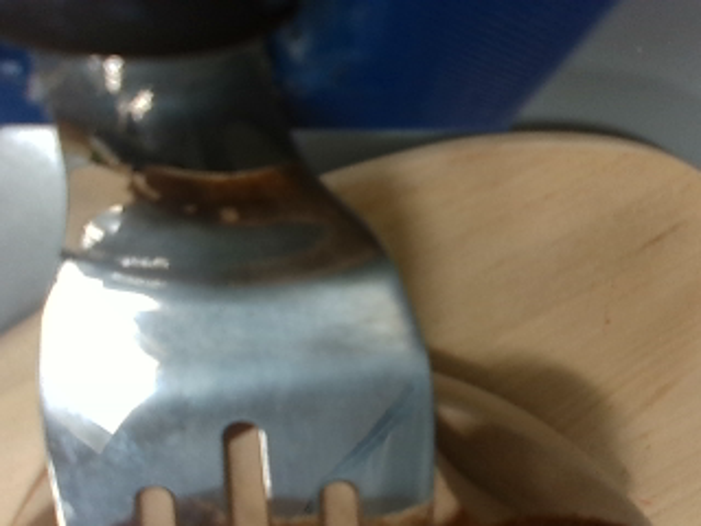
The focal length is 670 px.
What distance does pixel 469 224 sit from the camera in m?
0.110

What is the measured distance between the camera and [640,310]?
12.3cm

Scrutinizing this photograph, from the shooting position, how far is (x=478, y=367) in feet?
0.388

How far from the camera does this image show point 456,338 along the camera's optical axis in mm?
116

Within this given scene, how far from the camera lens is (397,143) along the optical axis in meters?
0.110

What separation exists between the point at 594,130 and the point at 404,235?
48 millimetres

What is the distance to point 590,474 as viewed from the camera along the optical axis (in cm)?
11.0

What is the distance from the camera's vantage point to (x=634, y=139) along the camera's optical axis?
0.132 m

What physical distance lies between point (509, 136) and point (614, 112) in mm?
32

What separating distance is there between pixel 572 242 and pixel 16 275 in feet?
0.308

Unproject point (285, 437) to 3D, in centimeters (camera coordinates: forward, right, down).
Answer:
(7.8, -0.9, 2.0)

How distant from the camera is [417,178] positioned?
10.6 cm

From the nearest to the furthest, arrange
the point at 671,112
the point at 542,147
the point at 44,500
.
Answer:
the point at 44,500 → the point at 542,147 → the point at 671,112

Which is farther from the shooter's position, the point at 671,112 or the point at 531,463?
the point at 671,112

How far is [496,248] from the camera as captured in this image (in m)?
0.112

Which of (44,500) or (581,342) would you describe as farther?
(581,342)

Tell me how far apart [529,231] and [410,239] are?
0.021m

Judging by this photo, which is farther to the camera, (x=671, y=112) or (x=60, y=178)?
(x=671, y=112)

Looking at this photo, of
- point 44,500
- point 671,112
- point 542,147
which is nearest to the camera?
point 44,500

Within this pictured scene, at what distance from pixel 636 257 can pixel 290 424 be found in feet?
0.240

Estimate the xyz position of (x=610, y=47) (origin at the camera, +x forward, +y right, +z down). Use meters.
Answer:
(0.126, 0.046, -0.040)

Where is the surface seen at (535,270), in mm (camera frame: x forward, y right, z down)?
(115, 30, 2)
